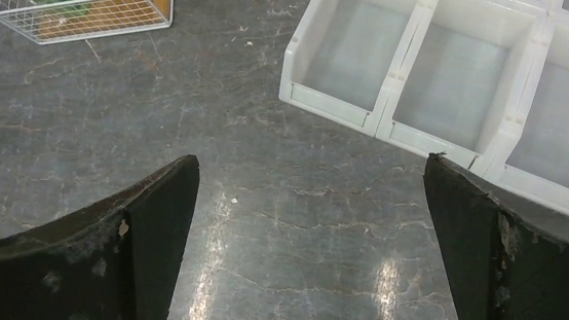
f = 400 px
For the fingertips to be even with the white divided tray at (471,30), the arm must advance 30.3cm.
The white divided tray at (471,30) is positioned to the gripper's right.
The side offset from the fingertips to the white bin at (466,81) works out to 18.8cm to the right.
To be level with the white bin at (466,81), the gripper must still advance 25.5cm.
